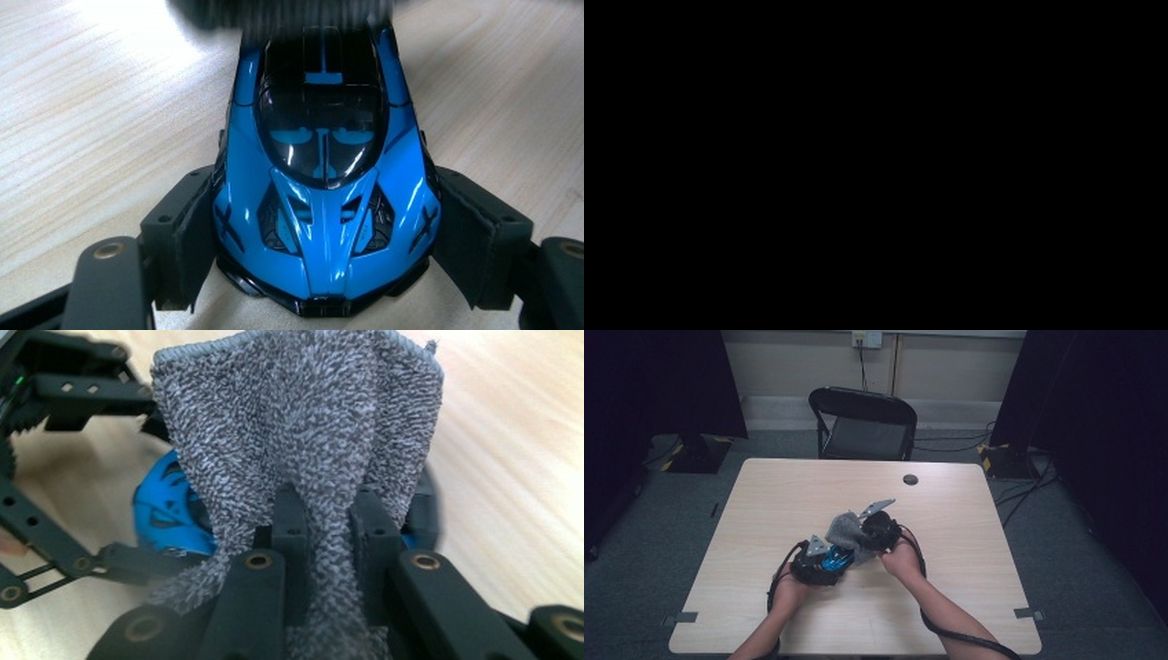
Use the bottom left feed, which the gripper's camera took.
Does the cloth at x=306, y=422 fall at a range of less than 0.04 metres from the camera? Yes or no?
no
Does the car at x=163, y=510 fall at a range of less than 0.4 metres from the camera? Yes or no?
yes
Does the spot at x=529, y=402 fall at a range of less than 0.3 metres from the camera? Yes or no?
yes
Does the spot at x=371, y=426 fall at a range of less than 0.19 metres from the camera? Yes or no?
yes
Does the spot at x=25, y=376 fall at a range of less than 0.18 metres from the camera? Yes or no?
yes
Does the spot at x=245, y=495 fall at a range of less than 0.05 metres from the camera? Yes or no?
no
